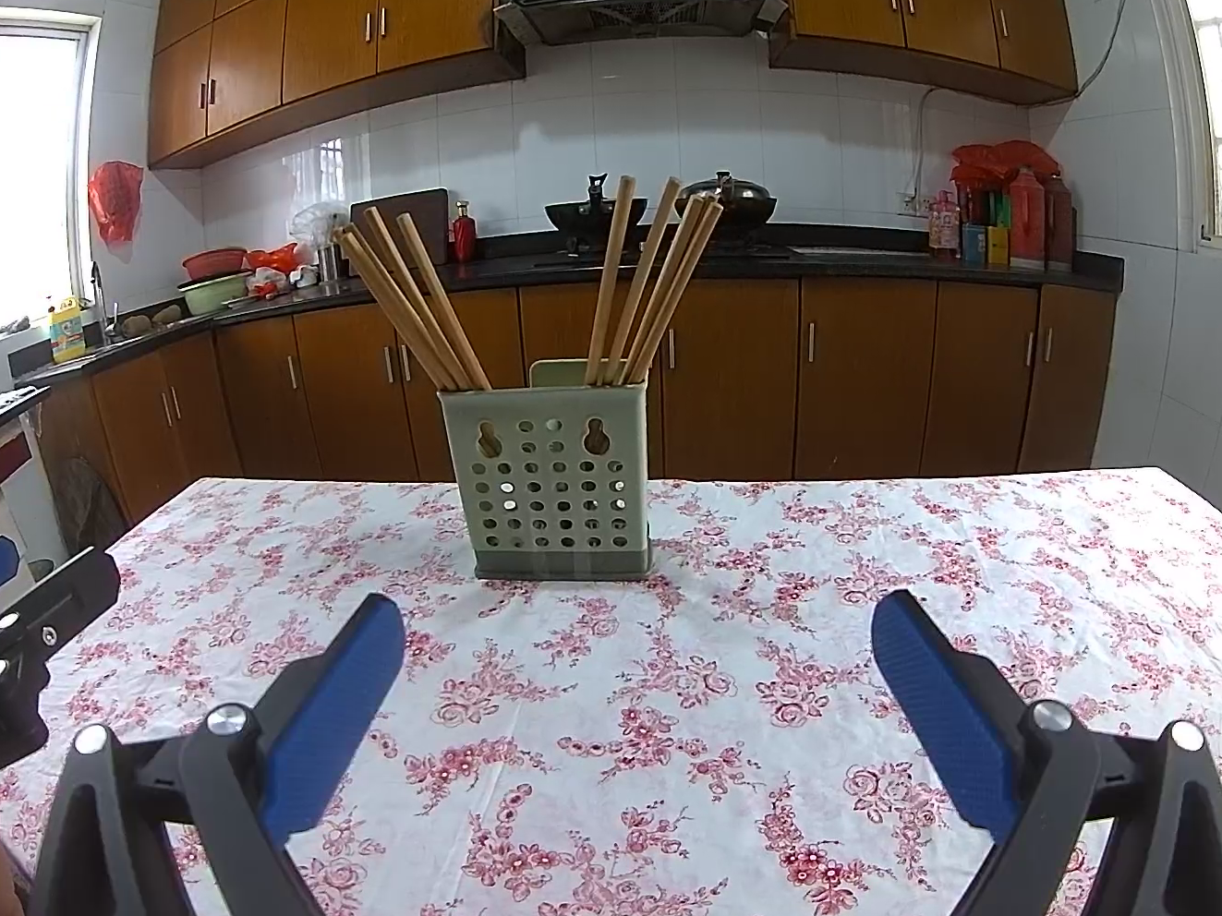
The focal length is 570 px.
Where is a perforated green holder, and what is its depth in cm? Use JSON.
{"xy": [547, 459], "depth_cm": 35.4}
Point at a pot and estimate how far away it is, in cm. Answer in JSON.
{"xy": [746, 204], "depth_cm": 151.3}
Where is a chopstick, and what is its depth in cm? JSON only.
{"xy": [613, 363], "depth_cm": 32.4}
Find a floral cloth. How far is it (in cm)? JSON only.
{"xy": [659, 809], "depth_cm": 21.5}
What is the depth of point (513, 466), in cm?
35.7
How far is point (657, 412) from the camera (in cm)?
155.9
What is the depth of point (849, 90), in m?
1.674
